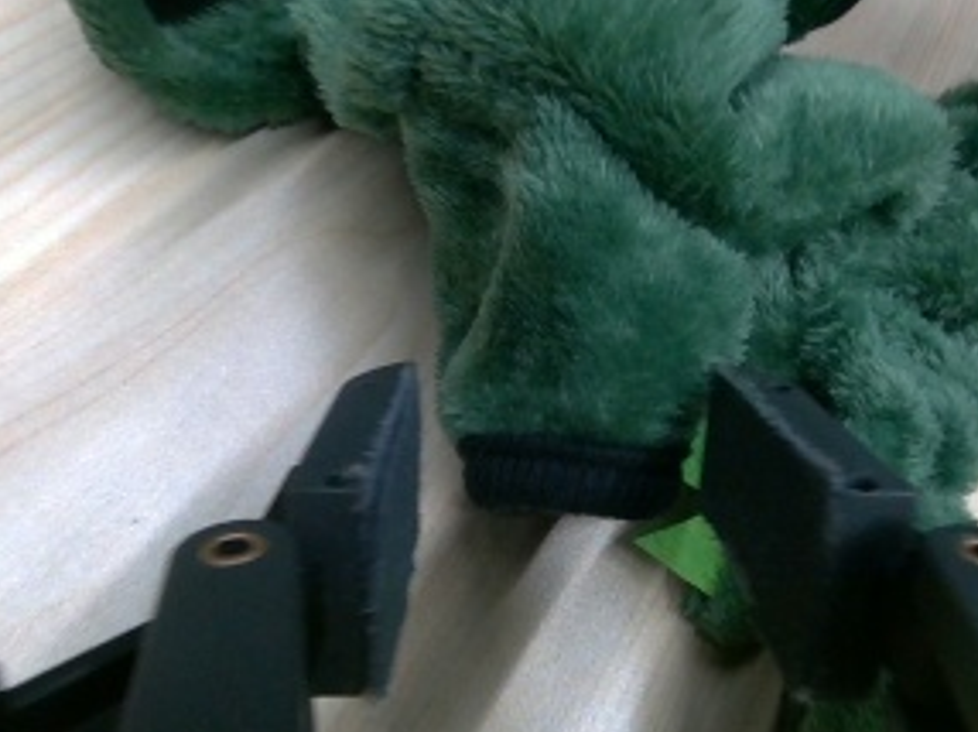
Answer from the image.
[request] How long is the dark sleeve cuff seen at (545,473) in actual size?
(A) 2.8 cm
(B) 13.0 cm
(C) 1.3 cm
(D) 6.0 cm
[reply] A
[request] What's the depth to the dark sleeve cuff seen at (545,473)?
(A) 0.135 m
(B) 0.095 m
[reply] B
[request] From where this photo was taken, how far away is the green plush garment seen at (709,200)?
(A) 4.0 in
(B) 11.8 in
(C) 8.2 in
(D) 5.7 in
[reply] A
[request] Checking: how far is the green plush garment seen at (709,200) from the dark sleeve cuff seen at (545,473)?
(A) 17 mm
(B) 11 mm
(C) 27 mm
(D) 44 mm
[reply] D
